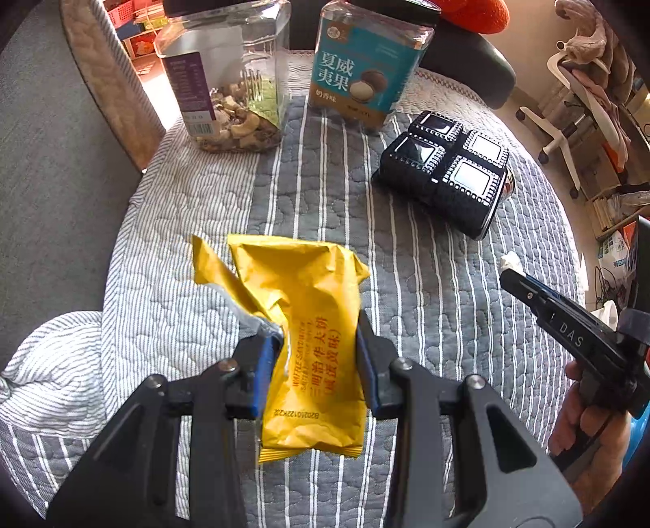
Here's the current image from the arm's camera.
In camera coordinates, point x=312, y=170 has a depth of 8.6 in.
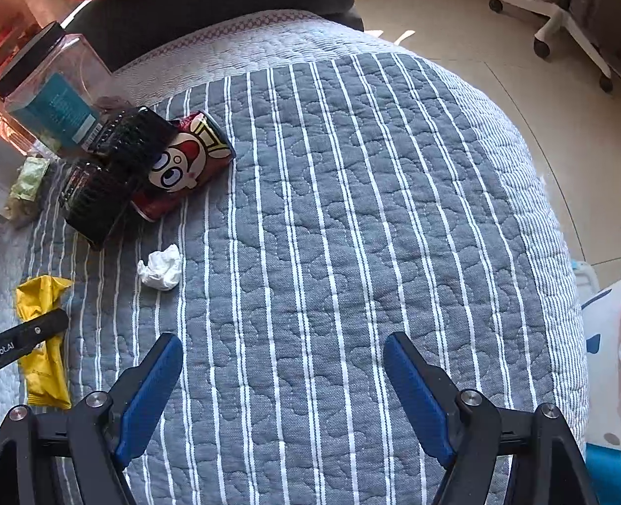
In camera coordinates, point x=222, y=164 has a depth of 8.8 in.
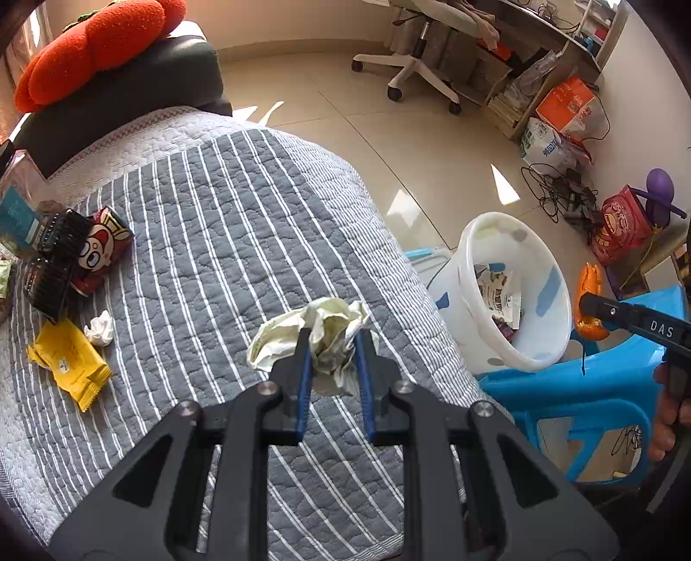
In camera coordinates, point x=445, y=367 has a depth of 8.5 in.
